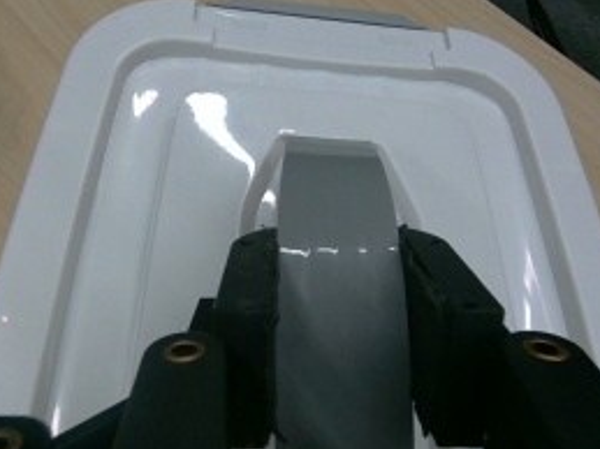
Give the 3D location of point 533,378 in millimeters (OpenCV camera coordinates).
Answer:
(30, 20, 65)

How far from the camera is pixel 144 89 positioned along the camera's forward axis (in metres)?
0.192

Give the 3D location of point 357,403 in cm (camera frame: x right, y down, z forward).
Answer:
(1.0, 3.2, 8.8)

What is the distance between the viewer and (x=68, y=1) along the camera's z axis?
0.350 metres

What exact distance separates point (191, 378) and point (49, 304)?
0.286ft

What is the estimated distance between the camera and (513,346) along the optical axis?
7.2cm

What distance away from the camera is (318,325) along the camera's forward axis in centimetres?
9.0

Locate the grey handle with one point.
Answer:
(334, 207)

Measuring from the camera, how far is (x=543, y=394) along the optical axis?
0.062m

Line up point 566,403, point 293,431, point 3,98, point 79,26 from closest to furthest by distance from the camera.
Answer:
point 566,403 < point 293,431 < point 3,98 < point 79,26

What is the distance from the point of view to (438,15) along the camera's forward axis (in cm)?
40.5

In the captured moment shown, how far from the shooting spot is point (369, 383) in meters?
0.089

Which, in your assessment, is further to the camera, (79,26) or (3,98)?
(79,26)

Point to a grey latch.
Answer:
(311, 12)

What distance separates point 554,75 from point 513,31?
51 millimetres

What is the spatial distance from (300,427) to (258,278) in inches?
1.07

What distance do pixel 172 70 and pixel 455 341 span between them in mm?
161

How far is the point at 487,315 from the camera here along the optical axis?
0.075m
